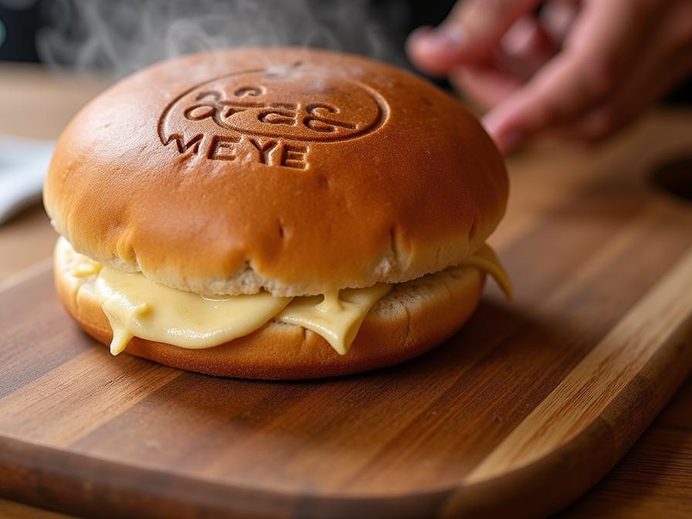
the melted cheese at x=226, y=314 span - 10.7 cm
the sandwich at x=274, y=215 est. width - 11.3 cm
